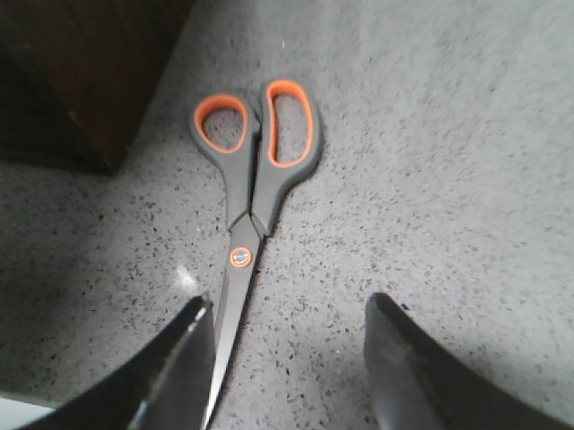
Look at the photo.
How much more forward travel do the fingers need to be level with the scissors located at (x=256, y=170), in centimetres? 13.8
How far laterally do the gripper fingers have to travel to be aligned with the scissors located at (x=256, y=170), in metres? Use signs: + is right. -0.017
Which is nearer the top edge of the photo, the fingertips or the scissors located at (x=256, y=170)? the scissors located at (x=256, y=170)
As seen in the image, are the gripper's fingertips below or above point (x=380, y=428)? above
